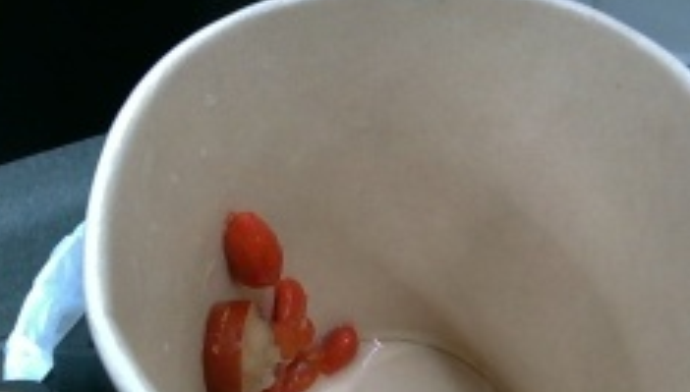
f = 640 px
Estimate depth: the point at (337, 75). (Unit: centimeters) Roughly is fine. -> 11 cm.
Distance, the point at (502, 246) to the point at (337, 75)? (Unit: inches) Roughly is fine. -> 2 in.
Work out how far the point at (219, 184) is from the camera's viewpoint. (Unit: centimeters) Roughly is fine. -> 10 cm.
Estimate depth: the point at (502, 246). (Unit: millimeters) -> 137 mm.
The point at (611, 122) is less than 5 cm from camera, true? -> No.
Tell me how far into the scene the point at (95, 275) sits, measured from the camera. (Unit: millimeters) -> 66 mm.
